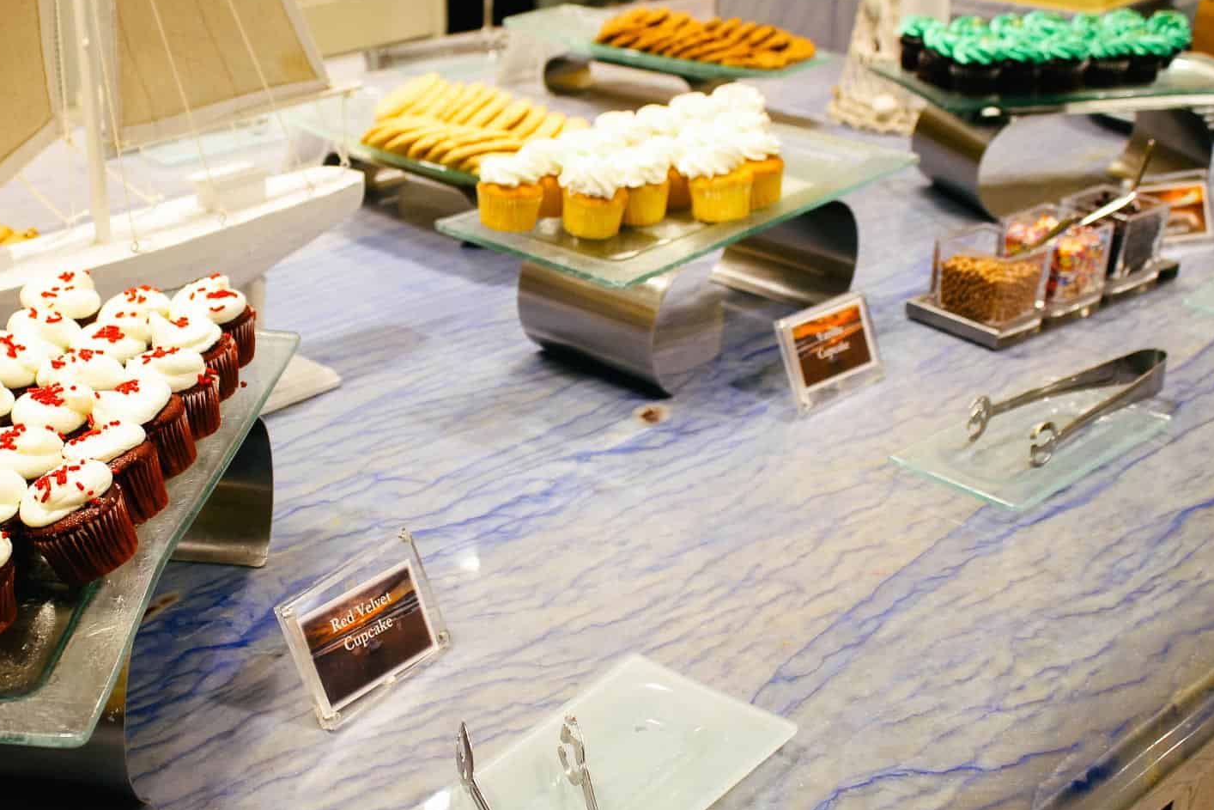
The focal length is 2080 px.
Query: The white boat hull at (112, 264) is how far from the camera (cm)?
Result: Approx. 185.2 centimeters
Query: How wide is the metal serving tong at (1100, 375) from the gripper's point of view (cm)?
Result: Approx. 4.9 centimeters
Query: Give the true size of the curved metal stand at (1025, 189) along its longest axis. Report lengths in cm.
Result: Approx. 35.3 centimeters
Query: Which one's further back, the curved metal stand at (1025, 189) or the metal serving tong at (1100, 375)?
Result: The curved metal stand
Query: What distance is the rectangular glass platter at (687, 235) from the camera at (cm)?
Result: Approx. 198.4 centimeters
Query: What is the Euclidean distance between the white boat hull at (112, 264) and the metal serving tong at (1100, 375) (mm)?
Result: Approx. 929 millimeters
